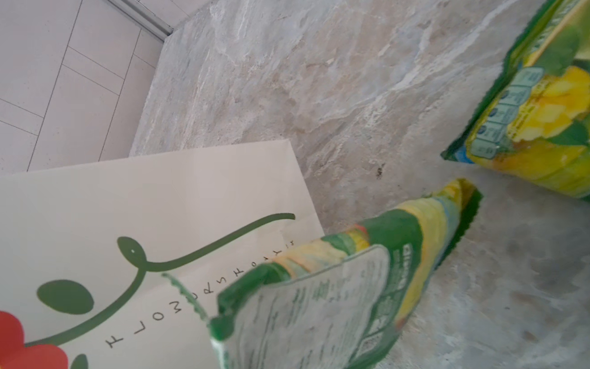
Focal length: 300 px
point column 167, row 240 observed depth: 13.9 centimeters
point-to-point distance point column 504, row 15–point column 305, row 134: 15.0 centimeters
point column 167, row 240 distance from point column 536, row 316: 18.3 centimeters
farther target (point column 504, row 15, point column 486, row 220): point column 504, row 15
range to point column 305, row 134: 30.6 centimeters
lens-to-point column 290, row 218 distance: 20.3 centimeters
